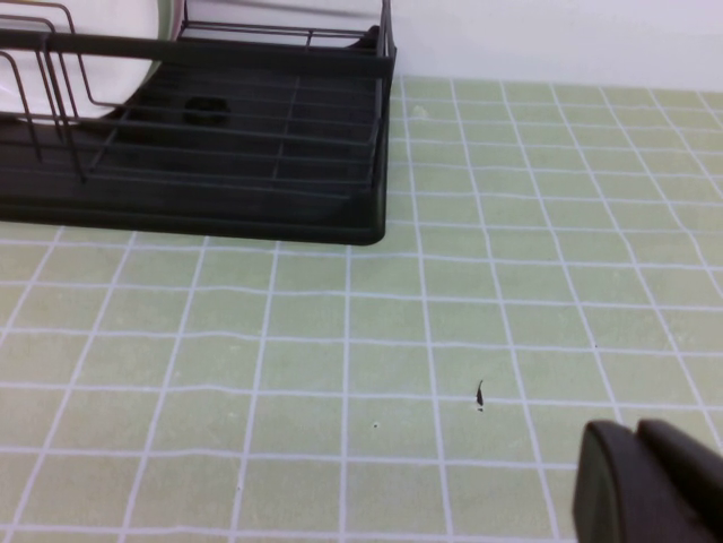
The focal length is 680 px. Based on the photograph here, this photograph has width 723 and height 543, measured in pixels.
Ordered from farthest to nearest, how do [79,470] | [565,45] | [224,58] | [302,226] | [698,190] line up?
1. [565,45]
2. [698,190]
3. [302,226]
4. [224,58]
5. [79,470]

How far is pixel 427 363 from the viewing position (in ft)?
1.221

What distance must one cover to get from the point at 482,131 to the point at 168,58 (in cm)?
26.9

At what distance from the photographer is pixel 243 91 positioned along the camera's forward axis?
0.552 metres

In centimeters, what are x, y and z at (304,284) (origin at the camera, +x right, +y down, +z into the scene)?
(-3.3, -0.1, 40.8)

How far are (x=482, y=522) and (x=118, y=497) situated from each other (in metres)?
0.163

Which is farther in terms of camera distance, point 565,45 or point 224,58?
point 565,45

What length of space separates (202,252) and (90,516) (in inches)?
6.81

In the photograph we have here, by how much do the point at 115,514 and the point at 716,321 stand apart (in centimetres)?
34.6

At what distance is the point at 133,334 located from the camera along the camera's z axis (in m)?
0.371

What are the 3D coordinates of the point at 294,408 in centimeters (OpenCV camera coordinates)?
(-3.3, 6.2, 34.5)

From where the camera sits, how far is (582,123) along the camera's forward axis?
56.8 cm

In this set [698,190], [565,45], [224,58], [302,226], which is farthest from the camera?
[565,45]

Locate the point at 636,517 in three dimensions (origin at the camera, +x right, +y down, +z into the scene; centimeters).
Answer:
(3.3, 2.8, 8.3)

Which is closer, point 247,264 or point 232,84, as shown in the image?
point 247,264

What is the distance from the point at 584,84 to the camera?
2.038 feet

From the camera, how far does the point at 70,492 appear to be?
305 mm

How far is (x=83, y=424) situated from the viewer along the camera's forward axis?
0.330 m

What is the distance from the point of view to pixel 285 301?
39.7 centimetres

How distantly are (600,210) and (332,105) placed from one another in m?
0.220

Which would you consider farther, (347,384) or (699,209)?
(699,209)

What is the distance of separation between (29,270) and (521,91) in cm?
42.0

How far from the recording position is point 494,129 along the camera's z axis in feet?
1.808
